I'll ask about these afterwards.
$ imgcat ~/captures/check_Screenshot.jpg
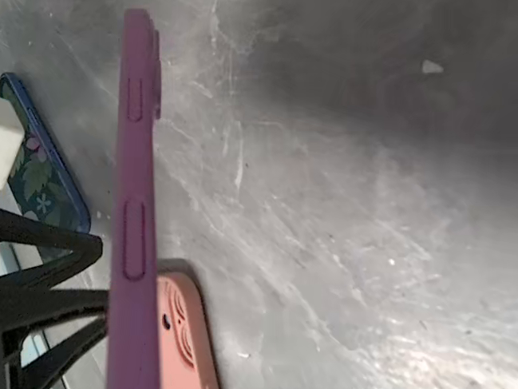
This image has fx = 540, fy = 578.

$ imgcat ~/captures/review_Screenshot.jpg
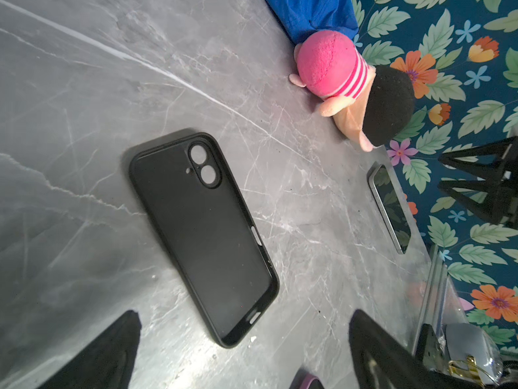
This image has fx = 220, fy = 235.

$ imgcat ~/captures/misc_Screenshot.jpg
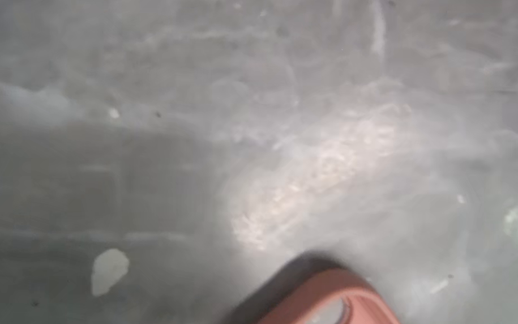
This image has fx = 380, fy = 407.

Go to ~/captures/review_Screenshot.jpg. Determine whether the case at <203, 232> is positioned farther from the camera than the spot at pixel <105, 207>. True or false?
True
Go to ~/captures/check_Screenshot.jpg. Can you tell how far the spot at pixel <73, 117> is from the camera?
0.327 meters
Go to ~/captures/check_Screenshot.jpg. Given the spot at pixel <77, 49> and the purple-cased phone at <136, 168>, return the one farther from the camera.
The spot at pixel <77, 49>
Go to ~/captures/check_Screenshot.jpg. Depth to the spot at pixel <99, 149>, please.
0.309 meters
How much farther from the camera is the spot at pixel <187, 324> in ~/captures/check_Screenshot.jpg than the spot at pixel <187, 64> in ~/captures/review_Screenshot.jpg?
0.061 meters
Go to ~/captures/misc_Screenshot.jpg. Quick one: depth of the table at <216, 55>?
0.089 meters
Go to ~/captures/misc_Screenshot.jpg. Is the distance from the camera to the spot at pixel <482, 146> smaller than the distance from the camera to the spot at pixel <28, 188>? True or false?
False
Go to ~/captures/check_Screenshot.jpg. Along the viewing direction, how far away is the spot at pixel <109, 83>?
0.294 meters
